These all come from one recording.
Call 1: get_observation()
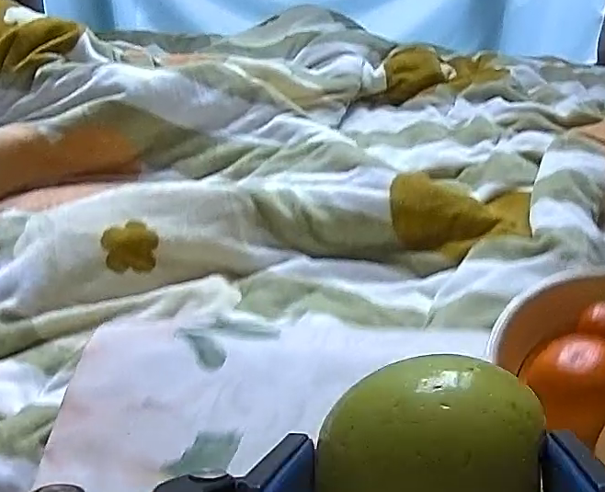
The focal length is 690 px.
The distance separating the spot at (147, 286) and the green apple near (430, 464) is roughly 61.1 cm.
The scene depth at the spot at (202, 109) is 89.6 cm.
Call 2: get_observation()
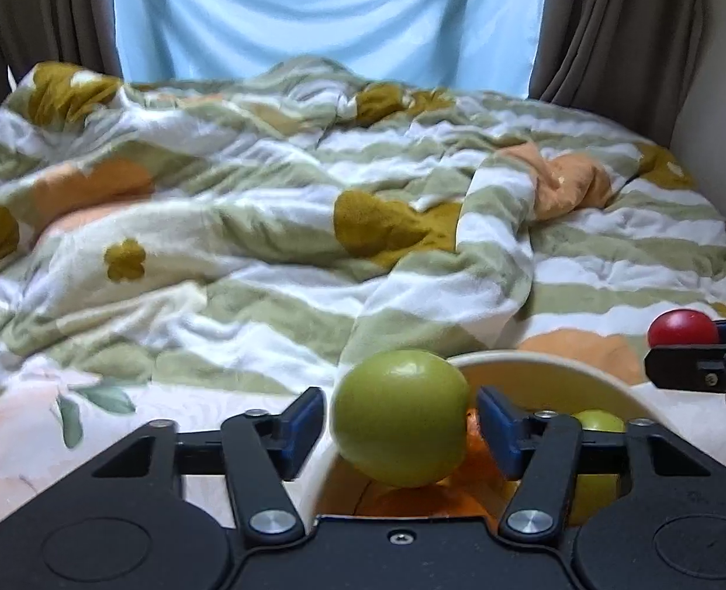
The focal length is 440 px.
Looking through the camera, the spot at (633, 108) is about 100.5 cm away.
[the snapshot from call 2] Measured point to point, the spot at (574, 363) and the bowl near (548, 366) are 1.4 cm apart.
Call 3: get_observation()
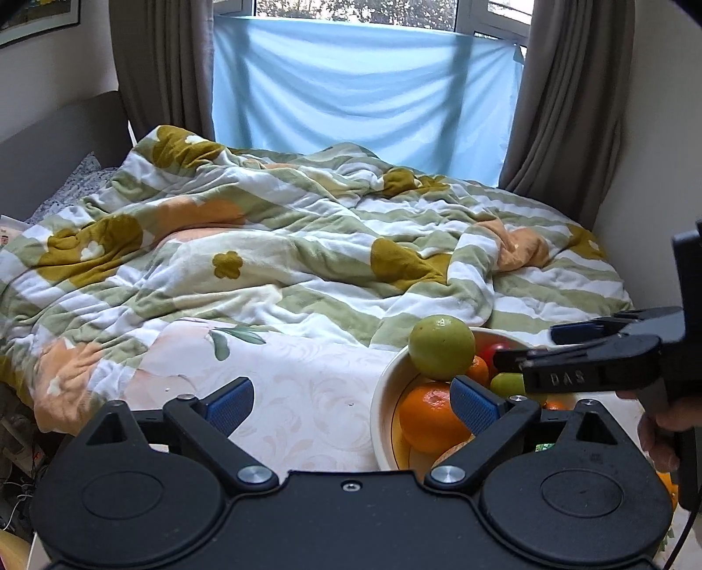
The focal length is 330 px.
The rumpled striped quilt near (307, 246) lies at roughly 65.4 cm from the camera.
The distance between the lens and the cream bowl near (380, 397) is 23.3 cm.
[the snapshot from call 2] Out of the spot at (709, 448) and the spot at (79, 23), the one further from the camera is the spot at (79, 23).
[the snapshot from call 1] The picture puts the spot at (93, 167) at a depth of 83.9 cm.
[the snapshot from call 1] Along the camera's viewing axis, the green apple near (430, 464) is 12.1 cm out.
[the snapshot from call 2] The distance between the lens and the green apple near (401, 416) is 13.1 cm.
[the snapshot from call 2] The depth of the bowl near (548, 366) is 20.0 cm.
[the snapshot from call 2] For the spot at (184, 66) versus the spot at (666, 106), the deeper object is the spot at (184, 66).
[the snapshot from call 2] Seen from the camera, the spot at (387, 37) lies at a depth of 109.6 cm.
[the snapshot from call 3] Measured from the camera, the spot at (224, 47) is 97.1 cm away.
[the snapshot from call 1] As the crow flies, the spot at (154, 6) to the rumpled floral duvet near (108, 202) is 87.2 cm.
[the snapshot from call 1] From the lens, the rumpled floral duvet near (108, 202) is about 75.4 cm away.
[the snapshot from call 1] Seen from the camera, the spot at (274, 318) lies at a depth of 66.0 cm.
